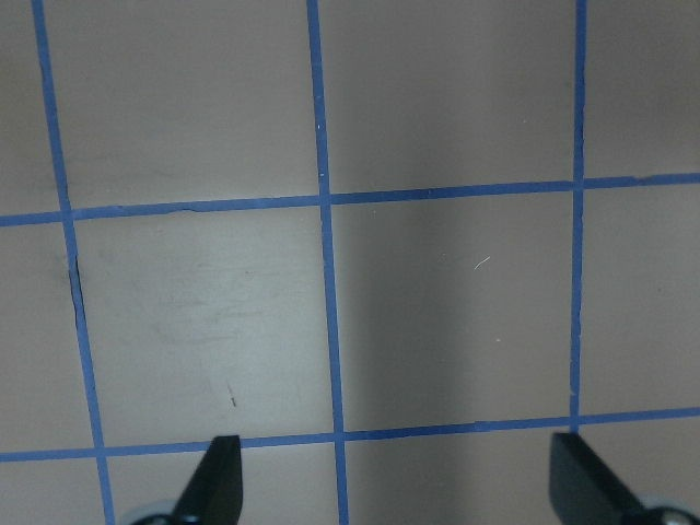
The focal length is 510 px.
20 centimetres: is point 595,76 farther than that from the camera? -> Yes.
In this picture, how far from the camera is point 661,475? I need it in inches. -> 21 inches.
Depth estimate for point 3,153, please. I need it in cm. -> 46 centimetres.
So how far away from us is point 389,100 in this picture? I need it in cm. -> 46 centimetres.
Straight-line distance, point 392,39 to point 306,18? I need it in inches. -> 3 inches.
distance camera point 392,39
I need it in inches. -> 18 inches.
